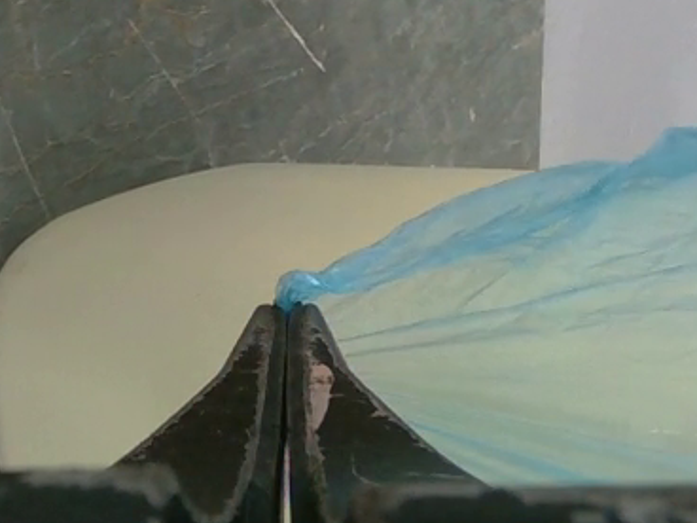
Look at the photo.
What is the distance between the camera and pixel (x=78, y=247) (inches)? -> 11.0 in
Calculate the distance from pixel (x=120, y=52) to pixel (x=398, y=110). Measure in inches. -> 9.2 in
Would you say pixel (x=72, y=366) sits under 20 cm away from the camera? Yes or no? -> No
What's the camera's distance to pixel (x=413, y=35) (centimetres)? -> 52.5 cm
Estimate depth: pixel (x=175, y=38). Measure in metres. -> 0.348 m
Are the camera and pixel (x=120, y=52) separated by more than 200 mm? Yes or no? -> Yes
